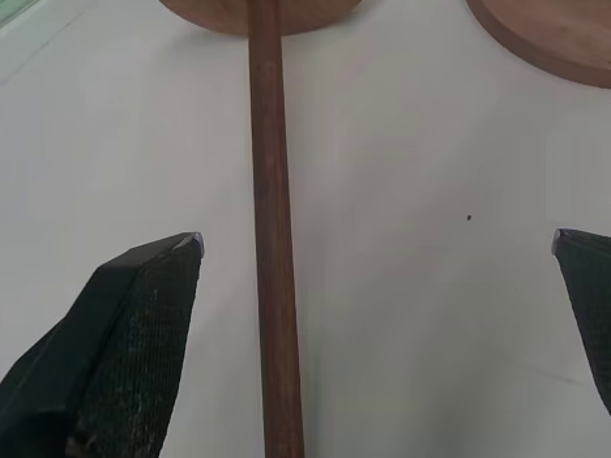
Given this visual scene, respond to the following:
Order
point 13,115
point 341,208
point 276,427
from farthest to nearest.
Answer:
point 13,115, point 341,208, point 276,427

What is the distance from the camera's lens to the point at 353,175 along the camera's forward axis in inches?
8.06

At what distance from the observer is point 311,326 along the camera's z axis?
7.32 inches

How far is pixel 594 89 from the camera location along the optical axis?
197 millimetres

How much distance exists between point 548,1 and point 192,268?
0.185 m

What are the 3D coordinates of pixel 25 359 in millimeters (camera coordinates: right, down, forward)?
(-34, 16, 66)

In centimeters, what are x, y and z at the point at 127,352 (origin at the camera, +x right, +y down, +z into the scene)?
(-2.3, 1.6, 7.0)

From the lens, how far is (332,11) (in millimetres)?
215

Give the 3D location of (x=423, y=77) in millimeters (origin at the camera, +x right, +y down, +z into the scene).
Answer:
(50, -64, 214)

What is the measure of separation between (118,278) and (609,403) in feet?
0.259

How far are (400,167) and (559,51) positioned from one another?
0.250 ft

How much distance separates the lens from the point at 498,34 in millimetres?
207

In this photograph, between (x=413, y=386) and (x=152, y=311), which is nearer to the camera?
(x=152, y=311)

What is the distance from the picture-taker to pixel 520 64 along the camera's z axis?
20.7 cm

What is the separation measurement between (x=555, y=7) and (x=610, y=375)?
6.67 inches

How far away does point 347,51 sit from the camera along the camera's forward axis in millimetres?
225

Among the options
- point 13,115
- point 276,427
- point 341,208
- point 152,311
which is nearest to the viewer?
point 152,311

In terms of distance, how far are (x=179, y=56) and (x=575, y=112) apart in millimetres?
178

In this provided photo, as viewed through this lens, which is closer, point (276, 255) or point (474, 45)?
point (276, 255)

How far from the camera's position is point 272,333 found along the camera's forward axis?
0.513 ft

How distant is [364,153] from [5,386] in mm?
163

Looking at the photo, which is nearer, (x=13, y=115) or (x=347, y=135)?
(x=347, y=135)

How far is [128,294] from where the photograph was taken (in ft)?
0.234
